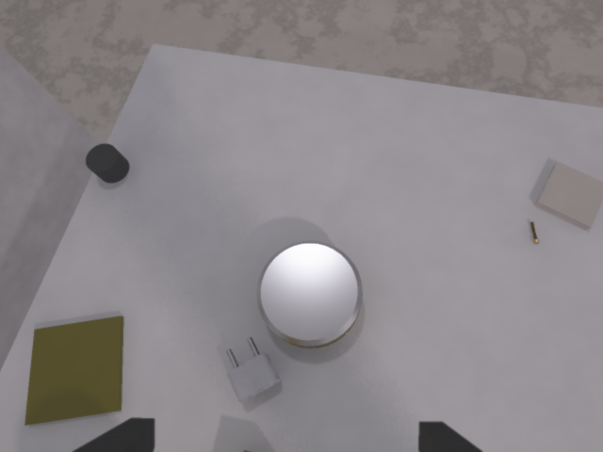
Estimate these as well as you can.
> Is the gap between the camera and the bolt at (534, 234) smaller than 100 millimeters?
No.
> Depth reading at pixel (250, 292)? [mm]
Looks like 359 millimeters.
> depth check: the cylinder at (107, 163) beyond the can at (310, 294)?
Yes.
